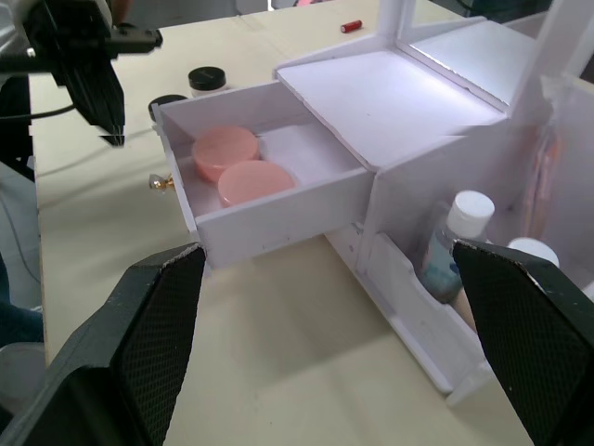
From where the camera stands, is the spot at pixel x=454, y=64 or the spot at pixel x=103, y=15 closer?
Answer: the spot at pixel x=103, y=15
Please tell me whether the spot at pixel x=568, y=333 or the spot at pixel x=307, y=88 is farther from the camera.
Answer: the spot at pixel x=307, y=88
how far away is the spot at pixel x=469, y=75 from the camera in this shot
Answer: 0.29 meters
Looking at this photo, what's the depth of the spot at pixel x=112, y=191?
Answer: 0.38 meters
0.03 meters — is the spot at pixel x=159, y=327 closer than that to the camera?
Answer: no
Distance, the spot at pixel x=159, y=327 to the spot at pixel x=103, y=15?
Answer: 0.27 meters
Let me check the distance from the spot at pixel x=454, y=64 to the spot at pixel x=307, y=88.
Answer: 0.13 meters
